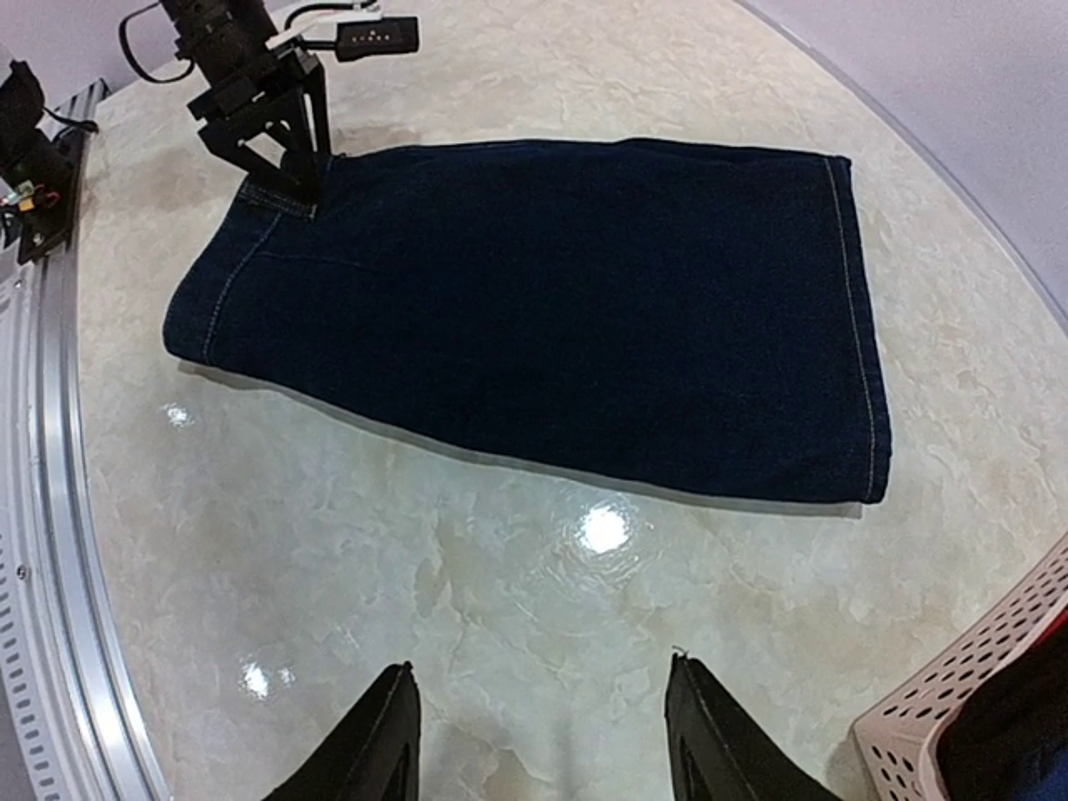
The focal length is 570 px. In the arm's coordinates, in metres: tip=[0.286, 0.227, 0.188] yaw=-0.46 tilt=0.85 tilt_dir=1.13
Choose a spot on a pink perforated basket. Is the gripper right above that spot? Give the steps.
Pink perforated basket: pixel (891, 733)
Going straight down, the gripper lands at: (552, 659)
Offset right in the picture: about 0.153 m
Offset up in the picture: about -0.052 m
Picture right, in the arm's axes = (cos(yaw), sin(yaw)) = (cos(-0.46), sin(-0.46)) = (0.896, -0.444)
Picture up, in the arm's axes = (-sin(yaw), cos(yaw)) = (0.444, 0.896)
Move = offset right * picture right + offset up * picture up = 0.153 * (0.896, -0.444) + (-0.052) * (0.444, 0.896) = (0.114, -0.115) m
Target = tip + move = (0.286, 0.227) + (0.114, -0.115) = (0.400, 0.112) m
Length of the move = sqrt(0.114^2 + (-0.115)^2) = 0.162 m
Lined up (within 0.02 m)? 0.162 >= 0.02, so no
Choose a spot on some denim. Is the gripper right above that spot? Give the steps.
Denim: pixel (636, 309)
Going straight down, the gripper lands at: (552, 659)
Offset right in the picture: about 0.053 m
Offset up in the picture: about 0.185 m
Picture right, in the arm's axes = (cos(yaw), sin(yaw)) = (cos(-0.46), sin(-0.46)) = (0.896, -0.444)
Picture up, in the arm's axes = (-sin(yaw), cos(yaw)) = (0.444, 0.896)
Move = offset right * picture right + offset up * picture up = 0.053 * (0.896, -0.444) + 0.185 * (0.444, 0.896) = (0.130, 0.142) m
Target = tip + move = (0.286, 0.227) + (0.130, 0.142) = (0.416, 0.369) m
Length of the move = sqrt(0.130^2 + 0.142^2) = 0.193 m
Lined up (within 0.02 m)? 0.193 >= 0.02, so no
